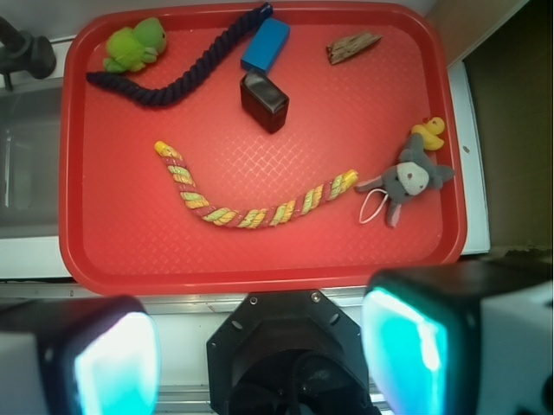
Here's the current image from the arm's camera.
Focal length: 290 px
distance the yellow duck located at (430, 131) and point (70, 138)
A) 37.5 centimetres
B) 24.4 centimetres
A
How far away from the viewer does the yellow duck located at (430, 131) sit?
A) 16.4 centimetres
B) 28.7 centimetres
B
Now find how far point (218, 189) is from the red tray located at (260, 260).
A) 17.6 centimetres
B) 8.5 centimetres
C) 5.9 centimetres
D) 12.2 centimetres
B
